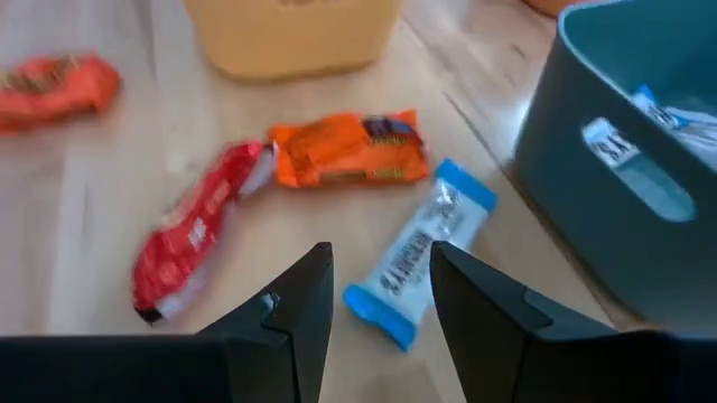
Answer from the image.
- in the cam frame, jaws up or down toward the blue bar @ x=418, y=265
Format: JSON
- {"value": "down"}
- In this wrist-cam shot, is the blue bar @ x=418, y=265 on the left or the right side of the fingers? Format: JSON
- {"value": "right"}
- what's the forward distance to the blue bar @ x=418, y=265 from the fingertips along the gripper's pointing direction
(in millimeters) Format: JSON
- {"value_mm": 34}
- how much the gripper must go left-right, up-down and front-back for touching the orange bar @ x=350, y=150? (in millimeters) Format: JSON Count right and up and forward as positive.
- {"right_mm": -14, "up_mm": 15, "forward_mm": 78}
